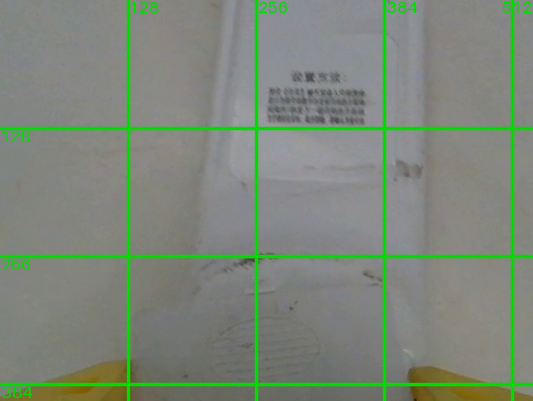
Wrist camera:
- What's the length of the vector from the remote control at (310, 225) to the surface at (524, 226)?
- 6 cm
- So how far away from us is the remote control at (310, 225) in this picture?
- 11 cm
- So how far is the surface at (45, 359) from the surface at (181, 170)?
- 6 cm
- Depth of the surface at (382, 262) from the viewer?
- 11 cm
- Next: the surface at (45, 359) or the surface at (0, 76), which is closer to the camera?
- the surface at (45, 359)
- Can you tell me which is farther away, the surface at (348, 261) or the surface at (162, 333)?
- the surface at (348, 261)
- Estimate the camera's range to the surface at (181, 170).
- 14 cm
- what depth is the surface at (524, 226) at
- 13 cm
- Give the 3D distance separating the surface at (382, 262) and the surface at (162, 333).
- 5 cm
